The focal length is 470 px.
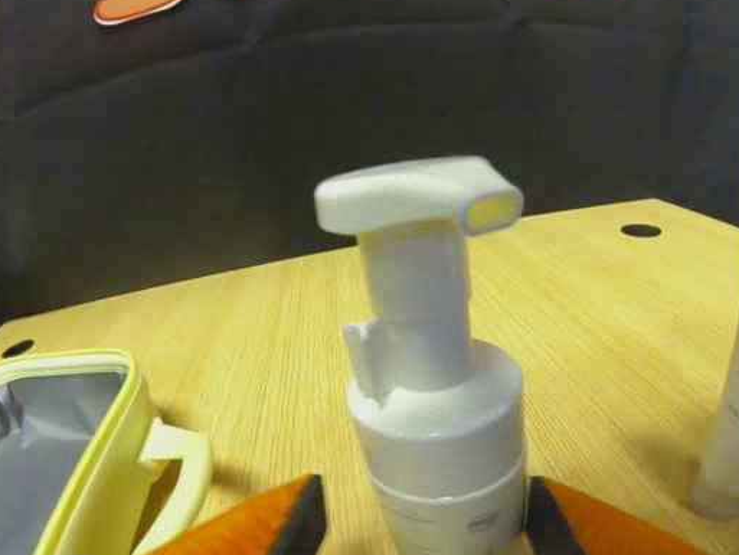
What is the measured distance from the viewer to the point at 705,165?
633mm

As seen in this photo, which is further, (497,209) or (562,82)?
(562,82)

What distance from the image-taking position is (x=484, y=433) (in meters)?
0.09

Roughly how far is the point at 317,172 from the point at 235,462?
43.1 centimetres

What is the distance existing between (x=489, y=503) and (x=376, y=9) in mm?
587

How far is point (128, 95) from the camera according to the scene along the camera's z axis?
0.49 meters

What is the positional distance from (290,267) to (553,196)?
0.40 m

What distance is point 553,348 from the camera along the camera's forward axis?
33.4 centimetres

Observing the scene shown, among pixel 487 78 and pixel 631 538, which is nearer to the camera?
pixel 631 538

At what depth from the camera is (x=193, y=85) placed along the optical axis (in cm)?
50.4

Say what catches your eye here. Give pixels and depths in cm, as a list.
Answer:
- wooden table (604, 348): 32.0 cm
- white pump bottle (437, 404): 9.4 cm

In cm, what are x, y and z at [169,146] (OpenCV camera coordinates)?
(-26.2, -19.2, 53.7)

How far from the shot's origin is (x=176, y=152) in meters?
0.54

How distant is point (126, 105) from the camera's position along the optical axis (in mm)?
496

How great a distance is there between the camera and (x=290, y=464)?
0.865ft

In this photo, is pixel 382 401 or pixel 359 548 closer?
pixel 382 401

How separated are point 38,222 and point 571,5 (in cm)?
85.3

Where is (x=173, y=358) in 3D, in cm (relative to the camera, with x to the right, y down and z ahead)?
(-19.4, 8.6, 41.7)
